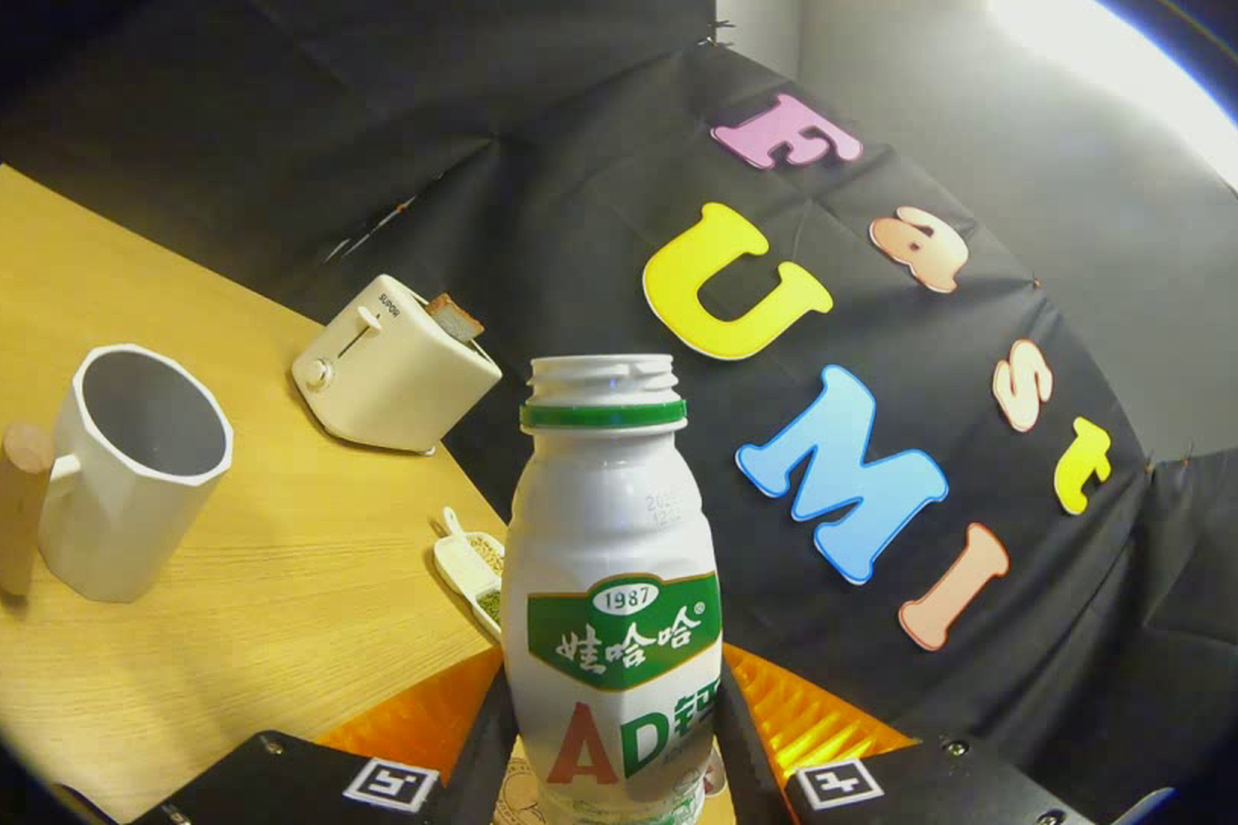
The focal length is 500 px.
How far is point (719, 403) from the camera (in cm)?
88.1
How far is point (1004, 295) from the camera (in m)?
0.850
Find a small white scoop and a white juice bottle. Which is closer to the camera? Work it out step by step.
Small white scoop: at (470, 552), depth ≈ 51.8 cm
White juice bottle: at (612, 620), depth ≈ 9.9 cm
Compare the depths: 9.9 < 51.8
Closer to the camera: white juice bottle
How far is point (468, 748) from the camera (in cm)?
8.5
